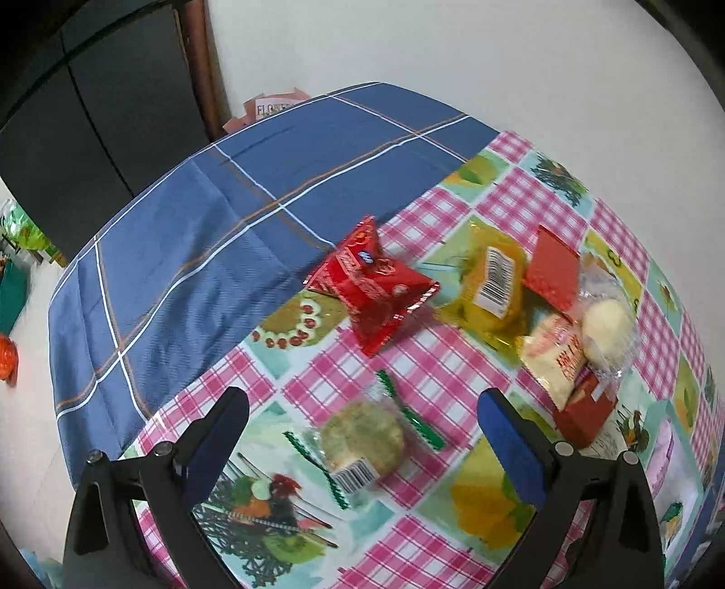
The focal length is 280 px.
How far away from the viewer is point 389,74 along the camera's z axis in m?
0.394

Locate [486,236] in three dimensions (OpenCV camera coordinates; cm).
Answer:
(9.6, -5.8, 19.3)

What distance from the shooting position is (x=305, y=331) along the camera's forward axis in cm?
19.9

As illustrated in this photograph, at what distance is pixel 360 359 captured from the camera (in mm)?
192

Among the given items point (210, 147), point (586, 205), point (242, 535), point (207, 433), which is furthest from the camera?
point (210, 147)

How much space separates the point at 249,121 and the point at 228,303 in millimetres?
701

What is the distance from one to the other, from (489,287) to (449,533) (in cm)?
17.2

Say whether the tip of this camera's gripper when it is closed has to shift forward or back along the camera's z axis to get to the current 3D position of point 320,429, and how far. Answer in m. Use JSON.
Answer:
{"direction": "forward", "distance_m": 0.022}

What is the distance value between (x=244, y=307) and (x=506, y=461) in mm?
198

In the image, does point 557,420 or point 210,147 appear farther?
point 210,147

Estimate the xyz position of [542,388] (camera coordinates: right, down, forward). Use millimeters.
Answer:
(147, 62, 185)

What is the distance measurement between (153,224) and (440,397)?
13.32 inches

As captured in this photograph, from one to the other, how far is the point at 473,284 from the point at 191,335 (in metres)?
0.213

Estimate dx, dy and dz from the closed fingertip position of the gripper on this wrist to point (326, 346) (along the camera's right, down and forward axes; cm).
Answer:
(-2.4, -1.0, 6.5)

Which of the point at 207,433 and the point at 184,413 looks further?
the point at 184,413

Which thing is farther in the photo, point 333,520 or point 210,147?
point 210,147

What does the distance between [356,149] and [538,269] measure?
24.5 centimetres

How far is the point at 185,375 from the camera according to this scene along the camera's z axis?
6.97 inches

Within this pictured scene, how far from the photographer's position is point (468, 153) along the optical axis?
30.9 centimetres

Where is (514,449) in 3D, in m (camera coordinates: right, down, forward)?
(0.051, 0.046, 0.075)

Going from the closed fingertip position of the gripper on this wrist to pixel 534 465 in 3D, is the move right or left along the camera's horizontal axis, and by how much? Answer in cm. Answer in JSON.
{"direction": "right", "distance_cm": 5.2}

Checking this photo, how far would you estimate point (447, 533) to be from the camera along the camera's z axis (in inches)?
5.49

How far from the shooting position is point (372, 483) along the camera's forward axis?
0.513 ft

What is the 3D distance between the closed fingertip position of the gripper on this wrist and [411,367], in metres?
0.070

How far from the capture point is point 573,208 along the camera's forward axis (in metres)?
0.260

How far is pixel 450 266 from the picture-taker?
0.228 meters

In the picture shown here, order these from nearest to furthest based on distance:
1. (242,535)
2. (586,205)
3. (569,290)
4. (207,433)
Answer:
(207,433), (242,535), (569,290), (586,205)
